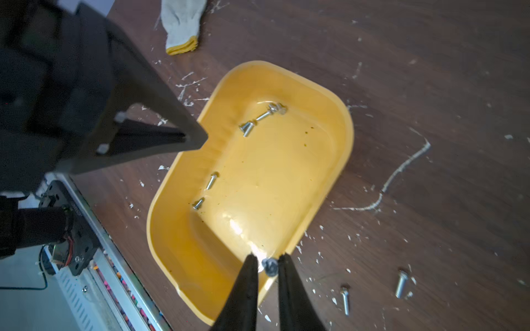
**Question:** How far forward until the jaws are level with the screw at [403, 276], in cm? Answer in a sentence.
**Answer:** In the pointing direction, the distance still to close between the jaws and the screw at [403, 276] is 5.9 centimetres.

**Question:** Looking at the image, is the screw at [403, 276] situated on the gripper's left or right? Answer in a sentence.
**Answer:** The side of the gripper that the screw at [403, 276] is on is the right.

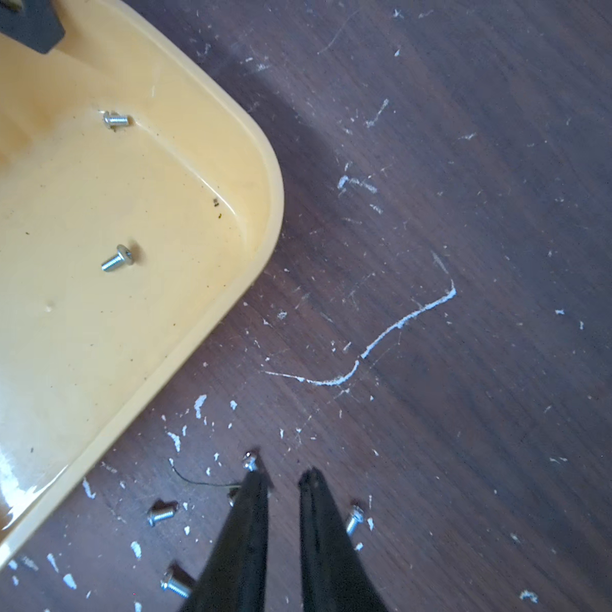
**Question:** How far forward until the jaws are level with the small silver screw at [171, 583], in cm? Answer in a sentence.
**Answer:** In the pointing direction, the distance still to close between the jaws and the small silver screw at [171, 583] is 3.9 centimetres.

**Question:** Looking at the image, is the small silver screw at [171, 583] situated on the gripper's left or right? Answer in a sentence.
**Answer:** The side of the gripper that the small silver screw at [171, 583] is on is the left.

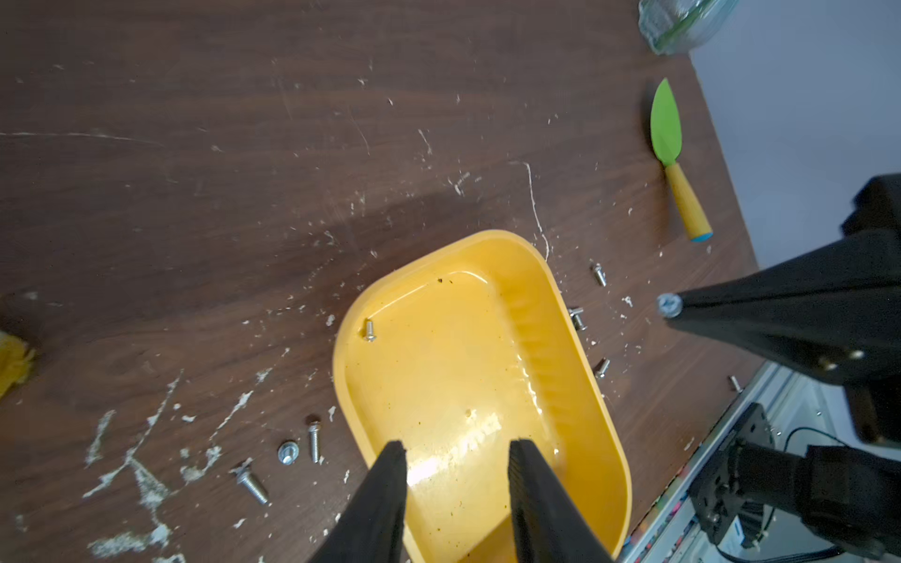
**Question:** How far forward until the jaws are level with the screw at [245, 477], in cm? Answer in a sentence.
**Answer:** In the pointing direction, the distance still to close between the jaws and the screw at [245, 477] is 5.6 centimetres.

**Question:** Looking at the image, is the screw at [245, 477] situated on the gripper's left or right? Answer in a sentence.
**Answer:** The side of the gripper that the screw at [245, 477] is on is the left.

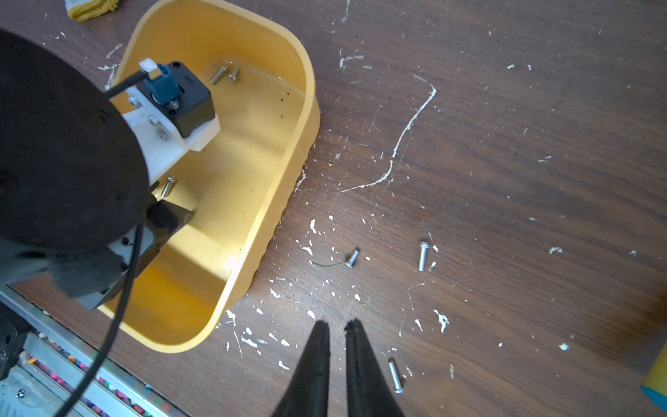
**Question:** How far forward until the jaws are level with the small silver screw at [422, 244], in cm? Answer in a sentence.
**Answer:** In the pointing direction, the distance still to close between the jaws and the small silver screw at [422, 244] is 10.7 centimetres.

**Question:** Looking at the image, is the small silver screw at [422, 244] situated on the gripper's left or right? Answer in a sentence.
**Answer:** The side of the gripper that the small silver screw at [422, 244] is on is the right.

